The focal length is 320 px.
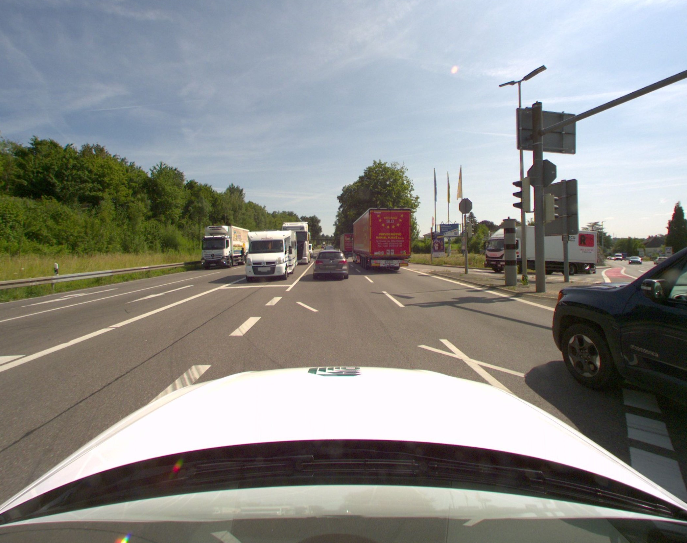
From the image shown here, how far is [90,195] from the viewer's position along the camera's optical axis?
3811cm

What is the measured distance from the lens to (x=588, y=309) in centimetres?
363

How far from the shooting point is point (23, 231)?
2576 cm

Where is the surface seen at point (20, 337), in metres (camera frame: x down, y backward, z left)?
(1.30, -6.29, 6.52)

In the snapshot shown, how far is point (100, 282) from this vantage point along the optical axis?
17406mm

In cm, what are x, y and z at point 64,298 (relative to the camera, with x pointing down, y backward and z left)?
(106, -1224, 1102)

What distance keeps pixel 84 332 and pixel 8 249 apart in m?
29.3

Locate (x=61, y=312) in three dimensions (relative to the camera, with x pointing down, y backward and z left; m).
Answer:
(1.17, -9.02, 8.18)

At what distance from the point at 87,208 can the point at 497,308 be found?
48118mm

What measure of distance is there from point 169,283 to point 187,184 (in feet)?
179

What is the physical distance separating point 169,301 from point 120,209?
41.5 metres

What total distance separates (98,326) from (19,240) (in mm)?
28772

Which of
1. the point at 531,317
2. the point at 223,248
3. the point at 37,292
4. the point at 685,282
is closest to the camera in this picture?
the point at 685,282

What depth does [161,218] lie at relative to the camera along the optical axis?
46947mm

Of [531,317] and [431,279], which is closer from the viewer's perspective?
[531,317]

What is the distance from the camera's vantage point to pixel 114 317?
789 cm

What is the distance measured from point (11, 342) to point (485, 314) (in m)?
9.68

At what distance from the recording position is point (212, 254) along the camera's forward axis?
2831 centimetres

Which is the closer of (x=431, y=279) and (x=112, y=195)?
(x=431, y=279)

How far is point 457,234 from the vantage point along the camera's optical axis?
4056 cm

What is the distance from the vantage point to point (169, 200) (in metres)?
47.0

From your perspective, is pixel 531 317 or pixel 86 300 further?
pixel 86 300

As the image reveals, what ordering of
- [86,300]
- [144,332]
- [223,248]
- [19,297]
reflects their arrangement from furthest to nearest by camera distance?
[223,248] → [19,297] → [86,300] → [144,332]
